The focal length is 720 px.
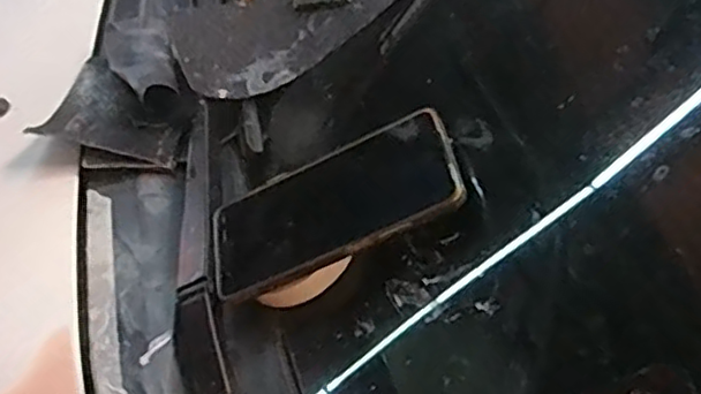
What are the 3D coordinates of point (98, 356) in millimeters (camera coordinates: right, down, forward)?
(-159, 101, 453)

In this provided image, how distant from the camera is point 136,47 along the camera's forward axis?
64.5cm

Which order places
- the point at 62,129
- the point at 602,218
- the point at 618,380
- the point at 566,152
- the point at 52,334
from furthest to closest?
the point at 62,129 → the point at 52,334 → the point at 566,152 → the point at 602,218 → the point at 618,380

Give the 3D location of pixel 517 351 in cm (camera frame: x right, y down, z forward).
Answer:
(8.5, 7.9, 36.5)

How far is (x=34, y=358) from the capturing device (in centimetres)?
44.4

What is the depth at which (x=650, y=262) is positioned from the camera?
0.351 meters

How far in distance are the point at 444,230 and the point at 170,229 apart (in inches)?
8.29

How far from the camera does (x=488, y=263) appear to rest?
0.401 metres

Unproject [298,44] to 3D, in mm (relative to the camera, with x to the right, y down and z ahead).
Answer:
(-46, -133, 626)

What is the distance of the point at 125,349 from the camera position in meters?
0.453

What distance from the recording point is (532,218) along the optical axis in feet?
1.312

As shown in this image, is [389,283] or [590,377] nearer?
[590,377]

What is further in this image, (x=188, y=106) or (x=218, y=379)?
(x=188, y=106)

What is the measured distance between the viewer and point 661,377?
0.322m

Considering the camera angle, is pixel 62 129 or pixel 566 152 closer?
pixel 566 152

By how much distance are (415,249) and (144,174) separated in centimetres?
24.9

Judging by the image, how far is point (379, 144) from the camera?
45.1 cm

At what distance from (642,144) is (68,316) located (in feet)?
1.191

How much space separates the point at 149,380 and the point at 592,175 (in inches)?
11.30

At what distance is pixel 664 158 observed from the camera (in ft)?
1.223

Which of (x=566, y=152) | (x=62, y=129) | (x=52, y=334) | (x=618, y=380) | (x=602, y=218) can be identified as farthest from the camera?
(x=62, y=129)

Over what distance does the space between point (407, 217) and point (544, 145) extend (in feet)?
0.305

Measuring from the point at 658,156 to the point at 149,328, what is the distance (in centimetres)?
32.0
